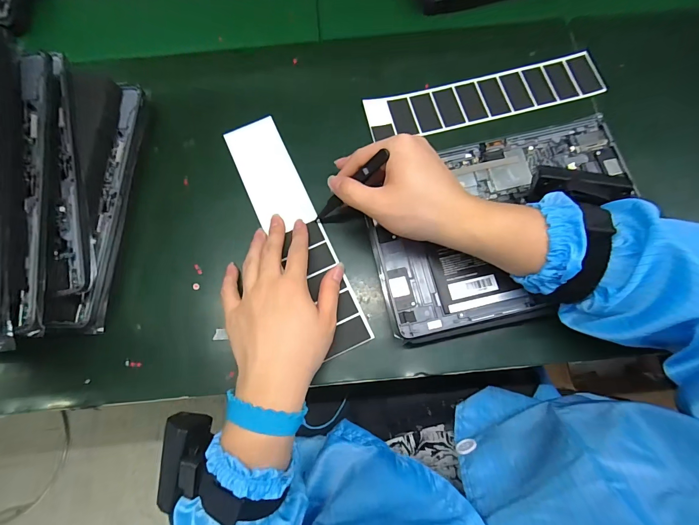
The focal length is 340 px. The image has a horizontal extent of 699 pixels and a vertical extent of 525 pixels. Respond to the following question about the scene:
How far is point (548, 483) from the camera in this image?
0.227 m

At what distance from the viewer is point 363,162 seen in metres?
0.286

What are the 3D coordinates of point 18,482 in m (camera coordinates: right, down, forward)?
(-0.913, 0.608, 0.951)

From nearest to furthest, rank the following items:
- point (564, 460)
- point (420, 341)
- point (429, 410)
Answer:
1. point (564, 460)
2. point (420, 341)
3. point (429, 410)

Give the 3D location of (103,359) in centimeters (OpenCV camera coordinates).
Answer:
(-23.3, 9.2, 32.7)

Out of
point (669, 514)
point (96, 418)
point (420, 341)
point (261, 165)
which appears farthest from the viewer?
point (96, 418)

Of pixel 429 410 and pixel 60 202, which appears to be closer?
pixel 60 202

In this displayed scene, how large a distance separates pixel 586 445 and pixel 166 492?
1.057ft

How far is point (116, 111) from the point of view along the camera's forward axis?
0.362 m

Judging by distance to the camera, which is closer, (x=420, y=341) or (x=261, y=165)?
(x=420, y=341)

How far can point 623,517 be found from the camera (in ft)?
0.620

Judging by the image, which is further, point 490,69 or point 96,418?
point 96,418

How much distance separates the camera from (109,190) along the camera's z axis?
0.345 m

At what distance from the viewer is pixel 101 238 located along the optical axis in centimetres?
32.9

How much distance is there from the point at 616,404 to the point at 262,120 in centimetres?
43.3

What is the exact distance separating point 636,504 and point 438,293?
7.07 inches

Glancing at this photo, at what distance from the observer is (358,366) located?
1.048 ft

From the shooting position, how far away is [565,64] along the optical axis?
396 mm

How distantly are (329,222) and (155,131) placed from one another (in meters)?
0.224

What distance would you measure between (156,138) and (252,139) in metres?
0.107

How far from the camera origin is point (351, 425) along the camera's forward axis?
14.96 inches

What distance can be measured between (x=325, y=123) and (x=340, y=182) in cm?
15.2

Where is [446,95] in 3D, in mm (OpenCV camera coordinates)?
(111, -190, 393)
